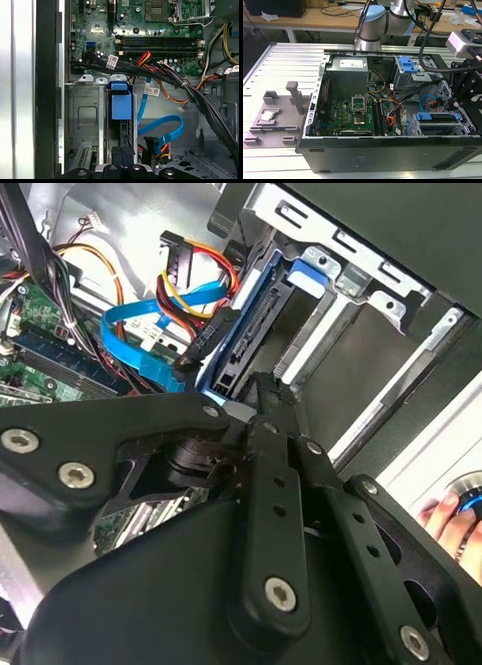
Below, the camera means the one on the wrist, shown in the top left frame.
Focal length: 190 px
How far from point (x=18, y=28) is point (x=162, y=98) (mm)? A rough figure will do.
Approximately 308 millimeters.

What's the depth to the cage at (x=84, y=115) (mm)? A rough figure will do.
Approximately 352 millimeters.

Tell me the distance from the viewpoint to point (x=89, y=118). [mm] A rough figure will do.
Approximately 353 millimeters.

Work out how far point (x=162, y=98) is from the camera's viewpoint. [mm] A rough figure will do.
Approximately 365 millimeters.

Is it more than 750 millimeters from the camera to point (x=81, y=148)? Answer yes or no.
No.

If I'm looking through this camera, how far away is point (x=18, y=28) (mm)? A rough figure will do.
Approximately 344 millimeters.

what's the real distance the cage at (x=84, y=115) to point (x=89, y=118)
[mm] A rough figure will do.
Approximately 12 millimeters.

